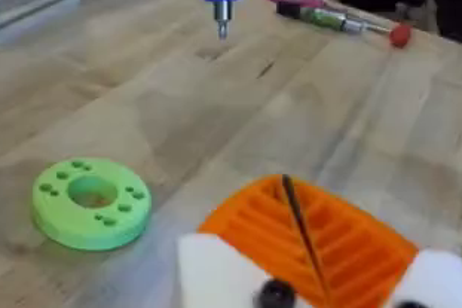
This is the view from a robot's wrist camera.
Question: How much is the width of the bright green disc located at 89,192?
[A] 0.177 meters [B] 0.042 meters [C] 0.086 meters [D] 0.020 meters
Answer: C

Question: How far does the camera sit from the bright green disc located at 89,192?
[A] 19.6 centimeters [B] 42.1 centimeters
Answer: B

